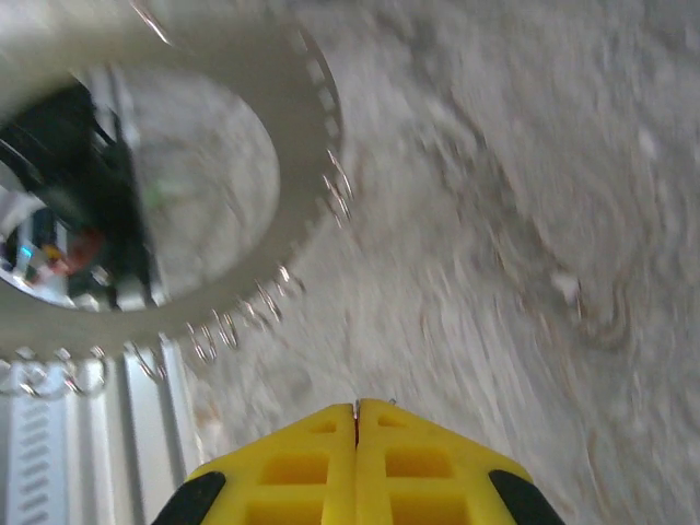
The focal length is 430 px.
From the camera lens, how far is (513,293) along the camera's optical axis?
1.065 ft

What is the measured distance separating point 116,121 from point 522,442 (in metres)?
0.532

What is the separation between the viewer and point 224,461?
68 millimetres

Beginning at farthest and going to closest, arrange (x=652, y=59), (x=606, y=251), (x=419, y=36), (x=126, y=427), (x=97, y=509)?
(x=419, y=36), (x=652, y=59), (x=606, y=251), (x=126, y=427), (x=97, y=509)

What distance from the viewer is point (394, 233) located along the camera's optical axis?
1.210 ft

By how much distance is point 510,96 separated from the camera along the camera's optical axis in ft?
1.465

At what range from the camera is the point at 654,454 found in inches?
10.09

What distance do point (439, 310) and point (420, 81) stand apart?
28.4 cm

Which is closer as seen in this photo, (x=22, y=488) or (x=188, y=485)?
(x=188, y=485)

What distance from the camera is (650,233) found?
0.338 metres

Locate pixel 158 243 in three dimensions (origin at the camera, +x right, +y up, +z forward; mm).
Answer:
(-179, 18, 395)

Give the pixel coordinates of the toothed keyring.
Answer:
[312, 164]

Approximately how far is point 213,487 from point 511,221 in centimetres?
34.4

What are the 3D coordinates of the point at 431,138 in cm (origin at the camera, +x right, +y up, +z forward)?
(8.0, 12.5, 42.6)

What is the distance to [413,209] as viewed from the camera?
380 mm

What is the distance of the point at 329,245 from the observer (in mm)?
370

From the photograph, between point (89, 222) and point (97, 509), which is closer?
point (97, 509)

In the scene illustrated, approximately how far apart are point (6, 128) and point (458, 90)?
0.406 metres
